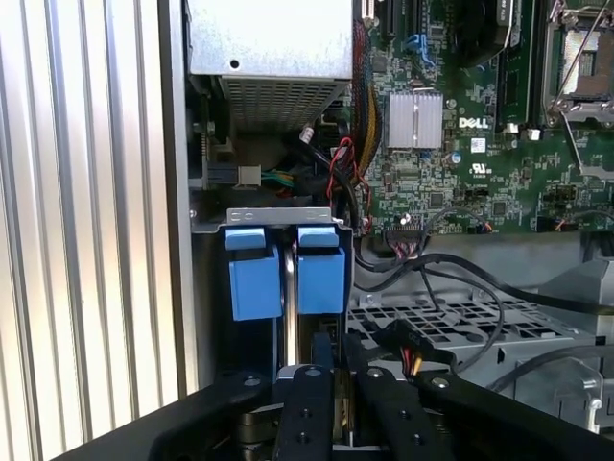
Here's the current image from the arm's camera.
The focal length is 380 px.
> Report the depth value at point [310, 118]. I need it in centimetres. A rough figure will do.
23 cm
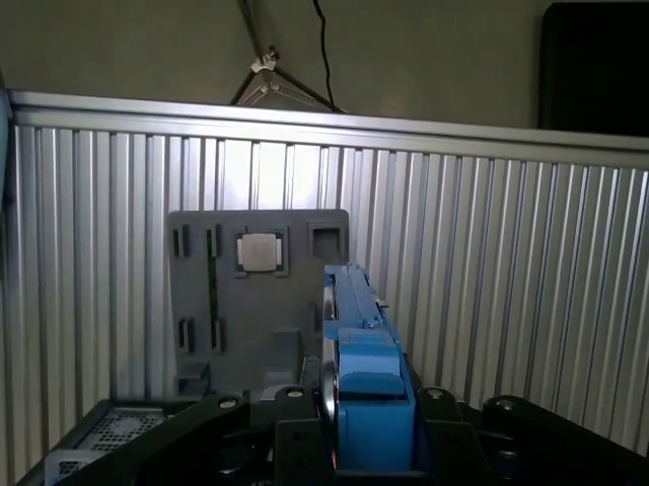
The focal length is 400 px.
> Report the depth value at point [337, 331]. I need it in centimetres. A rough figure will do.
14 cm
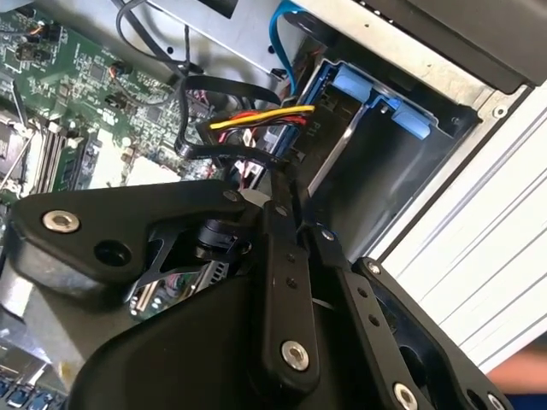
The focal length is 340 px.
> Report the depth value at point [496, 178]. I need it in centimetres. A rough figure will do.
31 cm
